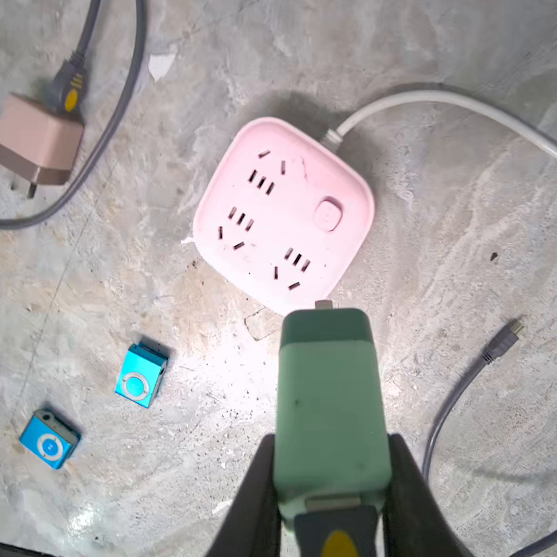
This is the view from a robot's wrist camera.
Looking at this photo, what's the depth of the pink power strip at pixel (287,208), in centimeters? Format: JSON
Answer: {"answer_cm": 21.7}
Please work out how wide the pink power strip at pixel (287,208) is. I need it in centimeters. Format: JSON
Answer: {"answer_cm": 10.0}
